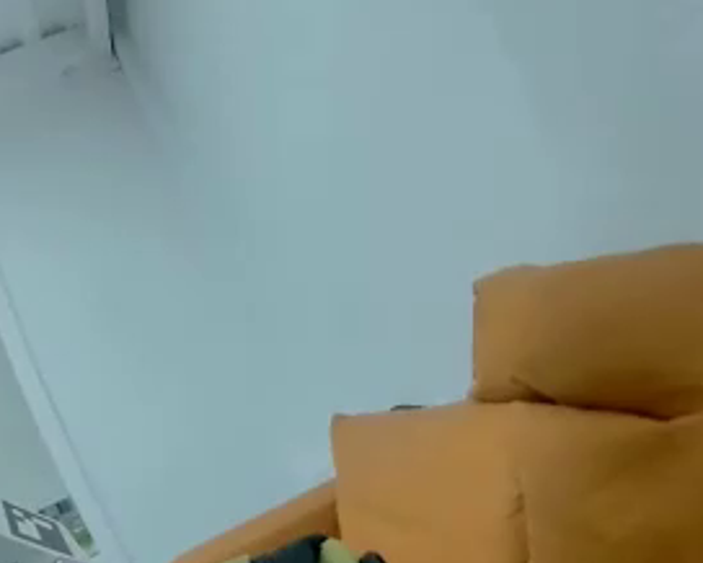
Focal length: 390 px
* **the spot at (337, 256)/the spot at (218, 422) farther from lens:** spot at (218, 422)
* **the spot at (603, 525) z distance from camera (feet):** 1.0
* **viewer distance to the spot at (16, 140) (feet):** 4.6
* **sensor-to-spot at (264, 202) distance (feet):** 4.0
* **the spot at (197, 512) distance from viewpoint (feet):** 4.1
